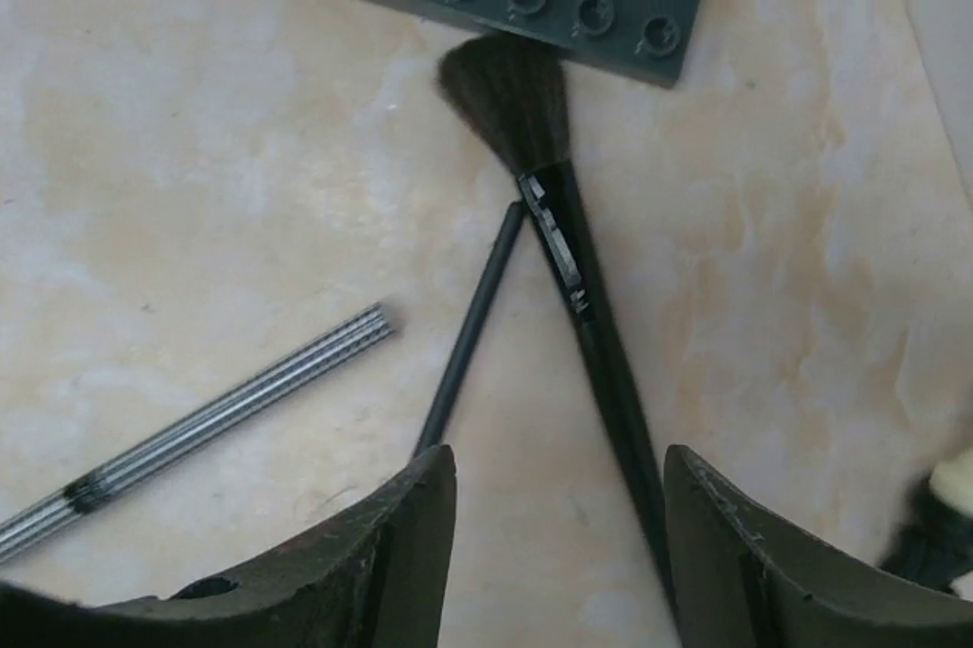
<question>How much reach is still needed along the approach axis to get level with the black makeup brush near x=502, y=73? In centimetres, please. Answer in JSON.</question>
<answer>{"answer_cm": 7.6}</answer>
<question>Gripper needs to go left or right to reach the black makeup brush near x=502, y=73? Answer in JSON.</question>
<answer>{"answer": "left"}</answer>
